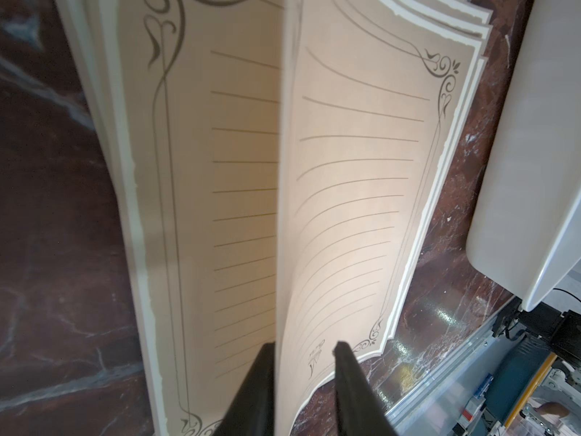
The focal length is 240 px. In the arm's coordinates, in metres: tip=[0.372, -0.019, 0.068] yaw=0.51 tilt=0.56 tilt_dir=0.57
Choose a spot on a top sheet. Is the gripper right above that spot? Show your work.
Top sheet: pixel (354, 188)
Spot straight below the gripper: (256, 278)
Error right in the image ≈ 0.067 m
Error up in the image ≈ 0.037 m
Image right, in the arm's axes = (cos(yaw), sin(yaw)) = (cos(0.51), sin(0.51)) = (0.873, 0.488)
Image up, in the arm's axes = (-sin(yaw), cos(yaw)) = (-0.488, 0.873)
Move = error right × image right + error up × image up = 0.067 × (0.873, 0.488) + 0.037 × (-0.488, 0.873) = (0.040, 0.065) m
Target = tip + move = (0.372, -0.019) + (0.040, 0.065) = (0.412, 0.046) m
Length of the move = √(0.040² + 0.065²) = 0.076 m
Lined up (within 0.02 m)? 0.076 ≥ 0.02, so no
